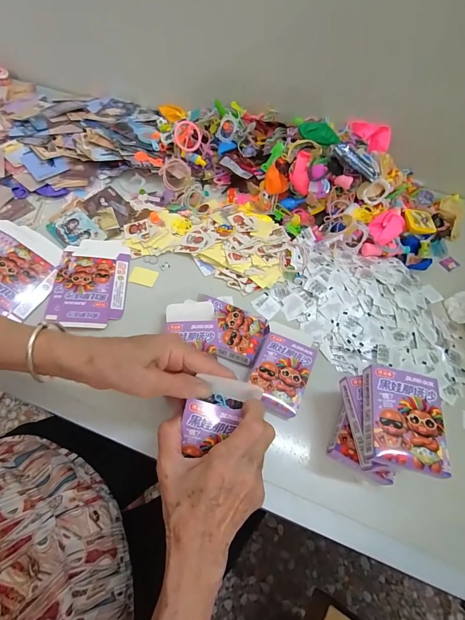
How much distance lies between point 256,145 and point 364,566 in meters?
1.062

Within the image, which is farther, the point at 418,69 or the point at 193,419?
the point at 418,69

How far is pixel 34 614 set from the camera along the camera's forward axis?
0.685 ft

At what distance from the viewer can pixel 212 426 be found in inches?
10.78

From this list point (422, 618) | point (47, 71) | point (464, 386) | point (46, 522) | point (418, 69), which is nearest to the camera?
point (46, 522)

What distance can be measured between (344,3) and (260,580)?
117.7 centimetres

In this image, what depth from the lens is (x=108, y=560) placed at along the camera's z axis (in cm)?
31.3

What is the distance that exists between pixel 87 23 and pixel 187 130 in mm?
262

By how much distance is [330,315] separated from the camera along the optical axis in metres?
0.435

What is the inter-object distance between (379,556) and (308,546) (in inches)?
25.42

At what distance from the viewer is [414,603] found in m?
0.787

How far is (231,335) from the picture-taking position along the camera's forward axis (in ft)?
1.293

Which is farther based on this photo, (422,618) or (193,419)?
(422,618)

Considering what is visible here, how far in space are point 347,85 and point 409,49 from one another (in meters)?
0.094

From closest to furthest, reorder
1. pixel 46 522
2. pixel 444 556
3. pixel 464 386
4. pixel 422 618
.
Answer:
pixel 46 522, pixel 444 556, pixel 464 386, pixel 422 618

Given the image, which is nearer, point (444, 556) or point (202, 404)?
point (202, 404)

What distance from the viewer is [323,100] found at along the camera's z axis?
1.943ft

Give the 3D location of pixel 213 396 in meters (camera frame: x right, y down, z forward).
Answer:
(-0.020, 0.084, 0.291)

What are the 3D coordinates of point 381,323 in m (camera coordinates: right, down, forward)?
(0.196, 0.019, 0.423)

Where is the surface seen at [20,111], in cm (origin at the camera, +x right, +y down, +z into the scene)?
(-45.8, -42.5, 62.3)

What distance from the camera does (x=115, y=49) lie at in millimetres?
600

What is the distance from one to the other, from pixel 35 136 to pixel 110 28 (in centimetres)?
24.0

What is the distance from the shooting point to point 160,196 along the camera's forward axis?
21.30 inches
